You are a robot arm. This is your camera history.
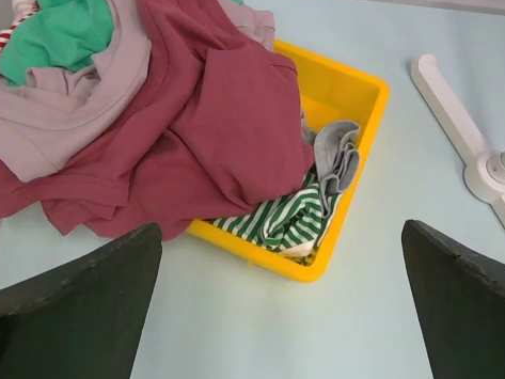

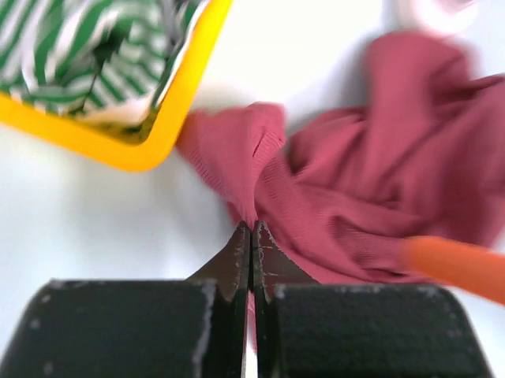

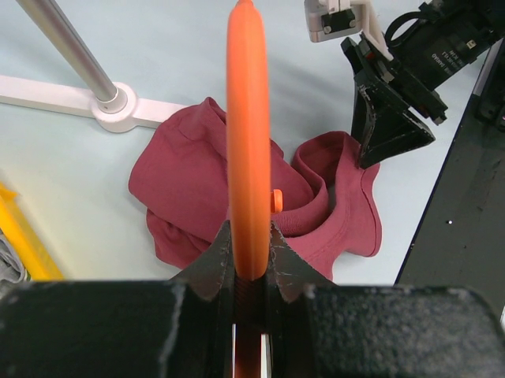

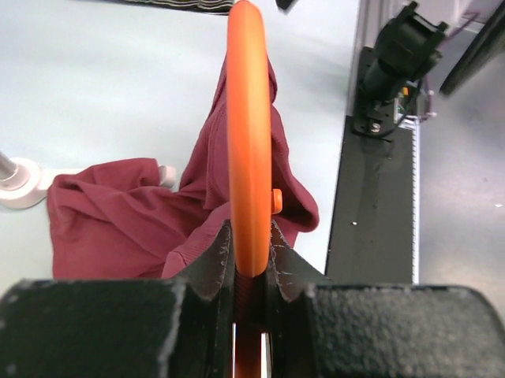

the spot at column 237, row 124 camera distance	7.3 centimetres
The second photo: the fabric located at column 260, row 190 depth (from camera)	18.9 centimetres
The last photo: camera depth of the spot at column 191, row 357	4.4 centimetres
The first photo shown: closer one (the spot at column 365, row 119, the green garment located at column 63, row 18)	the green garment located at column 63, row 18
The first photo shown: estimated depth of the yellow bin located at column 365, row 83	45.6 centimetres
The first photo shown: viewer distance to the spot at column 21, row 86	36.8 centimetres
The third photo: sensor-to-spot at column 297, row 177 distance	35.6 centimetres
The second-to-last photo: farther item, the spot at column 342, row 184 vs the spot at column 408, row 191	the spot at column 408, row 191
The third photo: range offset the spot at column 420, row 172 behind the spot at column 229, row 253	29.1 centimetres
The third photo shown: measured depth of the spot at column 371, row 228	33.9 centimetres
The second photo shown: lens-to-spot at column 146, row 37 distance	13.2 centimetres
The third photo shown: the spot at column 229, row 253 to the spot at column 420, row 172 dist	36.7 centimetres
